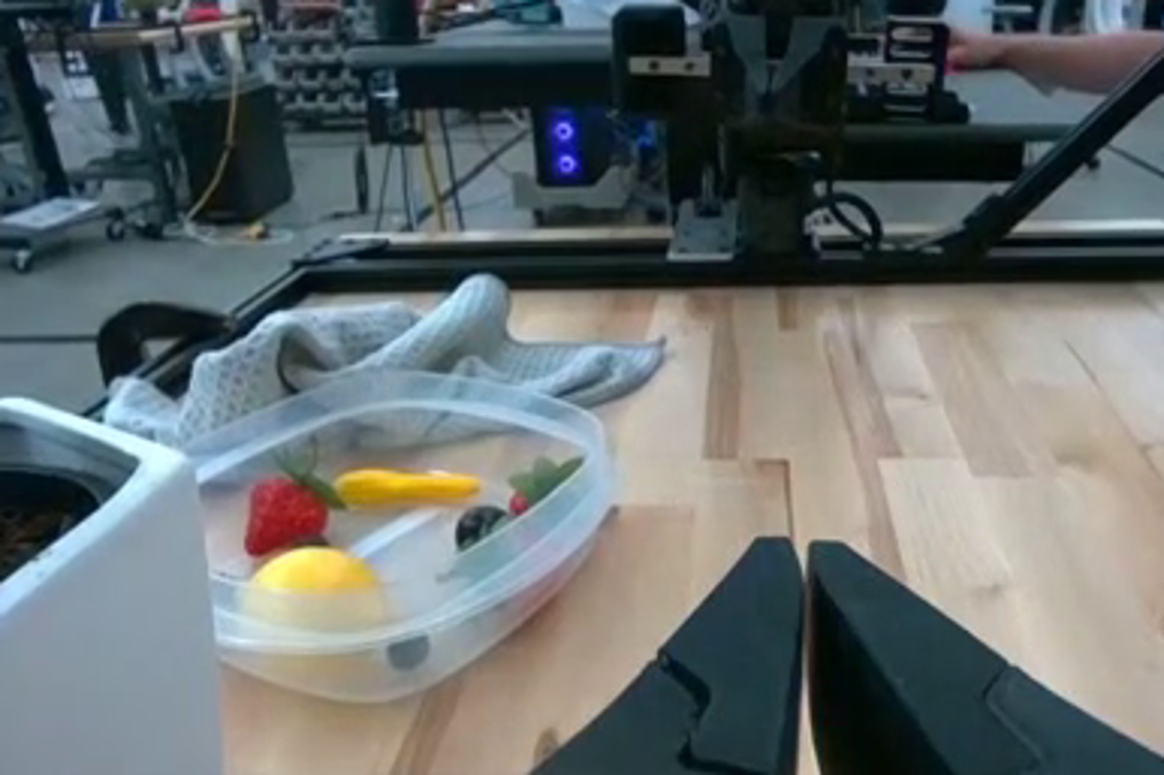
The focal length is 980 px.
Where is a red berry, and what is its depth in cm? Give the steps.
Position in the image: (284, 508)
Endpoints: (248, 517), (327, 517)
Size in the image = 327 - 248 = 79 px
Physical size: about 3.4 cm
Depth = focal length * physical size / size in the image = 980 * 3.4 / 79 = 42.2 cm
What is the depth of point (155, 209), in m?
4.482
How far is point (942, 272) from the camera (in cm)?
80.0
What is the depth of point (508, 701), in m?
0.349
